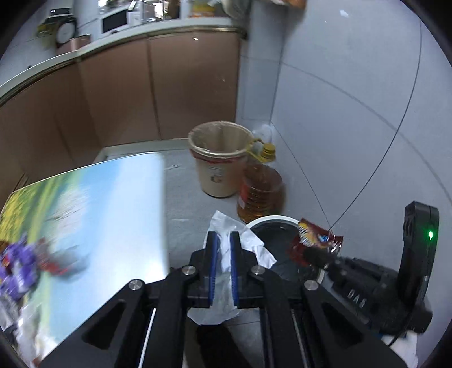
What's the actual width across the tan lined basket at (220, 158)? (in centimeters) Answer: 22.3 cm
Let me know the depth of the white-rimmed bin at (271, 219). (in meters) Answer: 0.447 m
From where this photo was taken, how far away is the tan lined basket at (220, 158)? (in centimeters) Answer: 61.7 cm
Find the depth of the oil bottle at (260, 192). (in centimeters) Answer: 59.1 cm
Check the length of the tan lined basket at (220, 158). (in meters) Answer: 0.350 m
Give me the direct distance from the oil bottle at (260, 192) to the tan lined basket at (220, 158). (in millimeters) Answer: 184 mm
